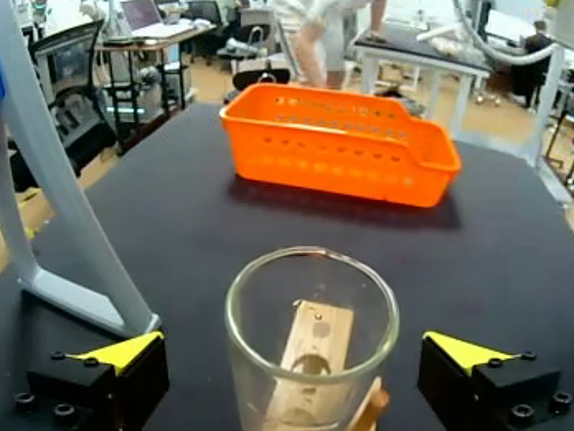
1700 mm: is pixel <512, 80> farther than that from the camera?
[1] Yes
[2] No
[1]
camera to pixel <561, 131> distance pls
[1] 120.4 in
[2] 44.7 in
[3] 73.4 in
[1]
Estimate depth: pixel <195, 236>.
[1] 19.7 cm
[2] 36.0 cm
[2]
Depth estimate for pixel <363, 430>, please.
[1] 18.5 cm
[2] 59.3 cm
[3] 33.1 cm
[1]
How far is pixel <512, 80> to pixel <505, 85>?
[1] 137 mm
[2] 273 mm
[1]
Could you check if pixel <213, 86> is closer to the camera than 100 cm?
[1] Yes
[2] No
[2]
